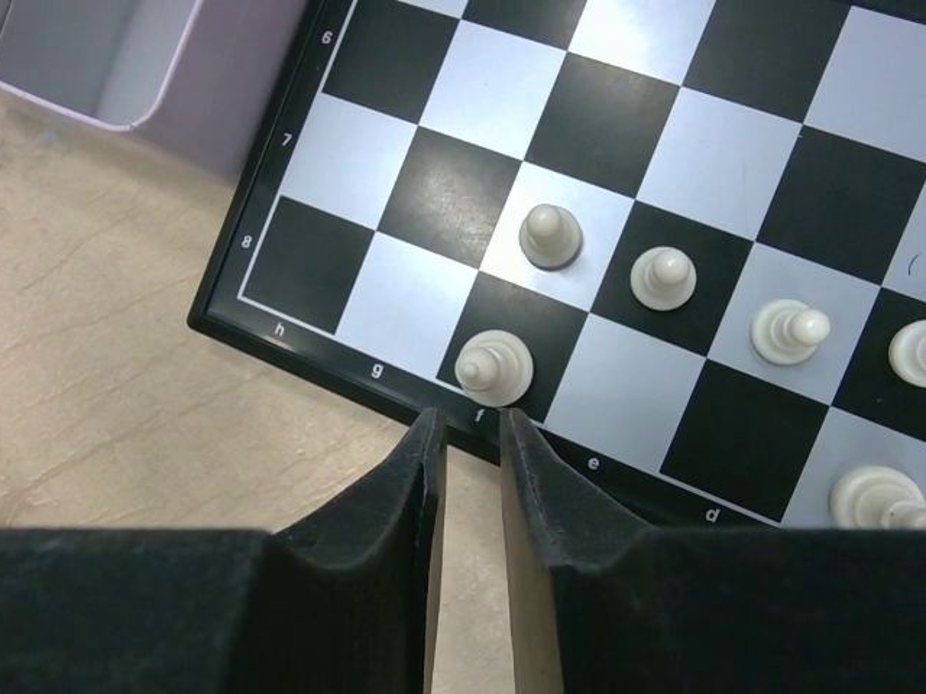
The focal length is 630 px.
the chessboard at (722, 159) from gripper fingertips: 9.1cm
